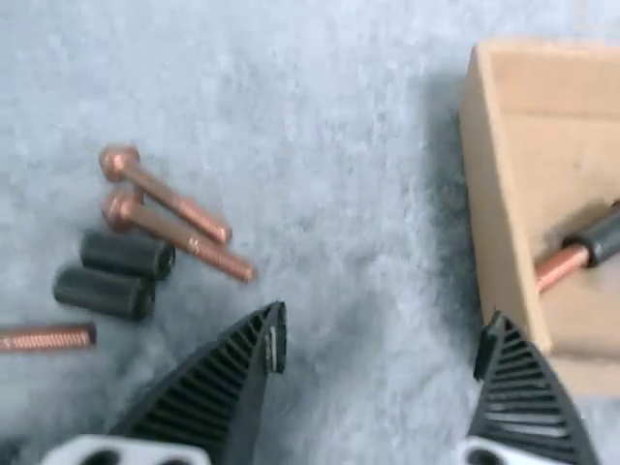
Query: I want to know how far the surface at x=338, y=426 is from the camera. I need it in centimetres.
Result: ~15.5 centimeters.
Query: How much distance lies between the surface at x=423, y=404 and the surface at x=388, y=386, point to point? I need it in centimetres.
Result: ~1.4 centimeters.
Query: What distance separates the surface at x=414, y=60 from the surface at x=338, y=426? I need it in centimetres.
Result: ~21.0 centimeters.
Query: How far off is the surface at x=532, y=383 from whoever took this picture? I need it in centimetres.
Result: ~9.1 centimeters.
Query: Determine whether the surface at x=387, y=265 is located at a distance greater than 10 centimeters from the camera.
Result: Yep.
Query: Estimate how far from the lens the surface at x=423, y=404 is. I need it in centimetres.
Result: ~16.0 centimeters.
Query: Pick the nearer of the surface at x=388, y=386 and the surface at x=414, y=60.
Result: The surface at x=388, y=386.
